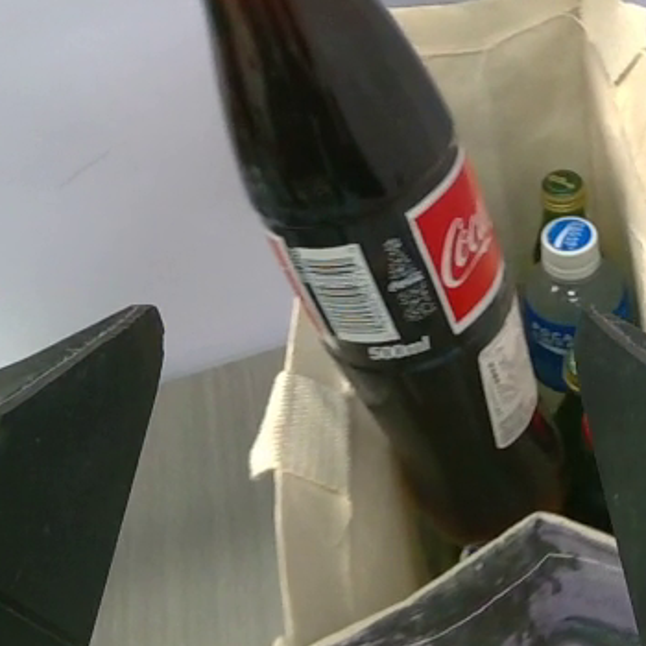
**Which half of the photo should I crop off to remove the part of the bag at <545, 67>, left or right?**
right

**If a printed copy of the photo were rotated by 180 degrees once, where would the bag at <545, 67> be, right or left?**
left

